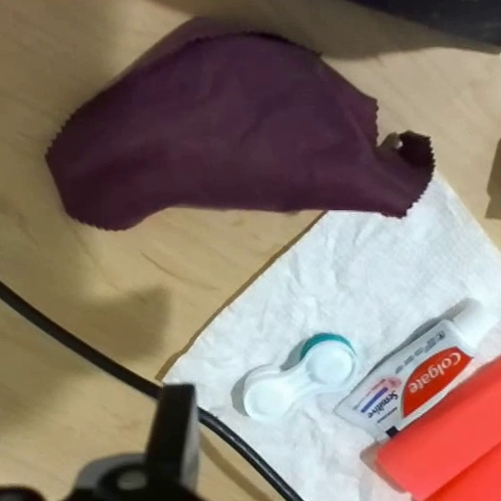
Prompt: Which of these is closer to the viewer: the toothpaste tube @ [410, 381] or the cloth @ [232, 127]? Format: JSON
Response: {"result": "cloth"}

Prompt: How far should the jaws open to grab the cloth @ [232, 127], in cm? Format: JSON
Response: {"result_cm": 7.6}

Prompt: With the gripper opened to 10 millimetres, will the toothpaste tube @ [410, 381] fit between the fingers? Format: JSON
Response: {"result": false}

